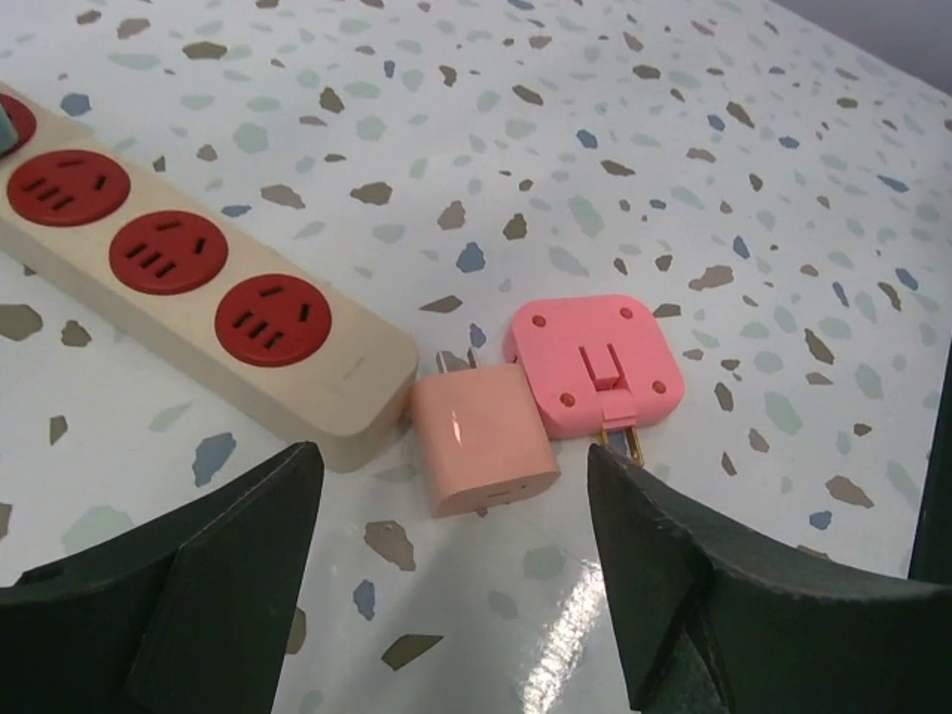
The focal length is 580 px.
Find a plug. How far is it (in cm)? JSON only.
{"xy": [481, 432], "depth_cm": 19.2}
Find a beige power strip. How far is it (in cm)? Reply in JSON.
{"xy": [342, 394], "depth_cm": 18.5}
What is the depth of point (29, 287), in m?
0.211
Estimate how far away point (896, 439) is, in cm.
26.2
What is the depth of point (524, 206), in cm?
29.0
